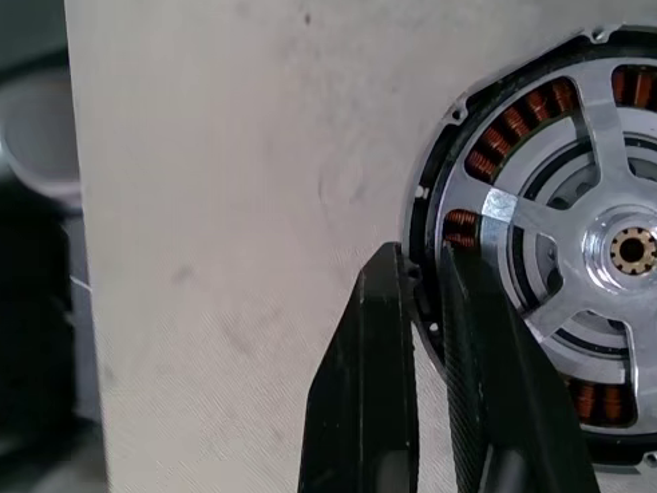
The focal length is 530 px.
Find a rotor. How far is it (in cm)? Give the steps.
Position in the image: (632, 249)
Endpoints: (602, 30), (602, 444)
Span in pixels = 444 - 30 = 414 px
Actual span: about 7.2 cm
Depth = focal length * actual span / span in pixels = 530 * 7.2 / 414 = 9.2 cm
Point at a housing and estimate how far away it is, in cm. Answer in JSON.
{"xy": [440, 149], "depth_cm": 9.7}
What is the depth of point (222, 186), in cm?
19.9
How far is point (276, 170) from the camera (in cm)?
19.4
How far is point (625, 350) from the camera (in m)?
0.094
